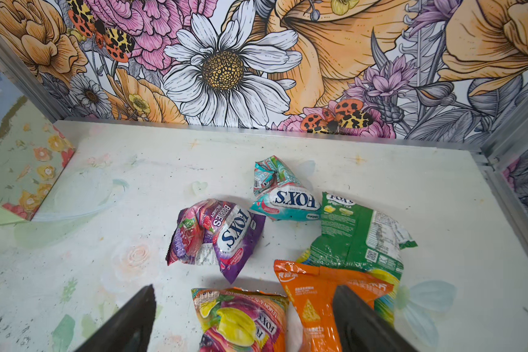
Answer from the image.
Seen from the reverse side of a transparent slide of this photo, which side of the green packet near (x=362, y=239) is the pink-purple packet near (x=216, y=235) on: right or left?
right

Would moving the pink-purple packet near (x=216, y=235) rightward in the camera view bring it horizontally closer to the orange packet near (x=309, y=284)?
yes

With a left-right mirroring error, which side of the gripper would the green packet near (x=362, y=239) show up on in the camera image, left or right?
left

